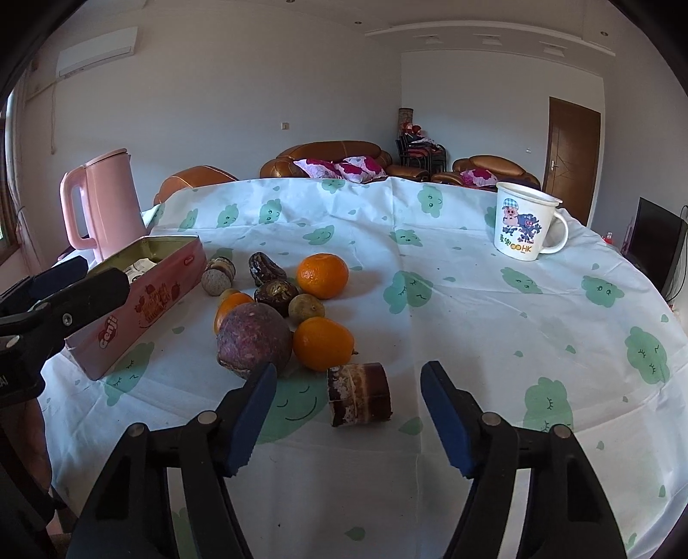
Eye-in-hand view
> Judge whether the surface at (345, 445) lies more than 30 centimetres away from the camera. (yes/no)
No
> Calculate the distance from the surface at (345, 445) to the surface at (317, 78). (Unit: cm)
It comes to 371.2 centimetres.
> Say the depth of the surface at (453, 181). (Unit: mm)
It's 3006 millimetres away.
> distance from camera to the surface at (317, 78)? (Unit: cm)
248.0 centimetres.
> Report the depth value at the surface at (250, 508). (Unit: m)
0.091 metres.
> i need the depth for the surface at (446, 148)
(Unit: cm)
Its depth is about 367.8 centimetres.
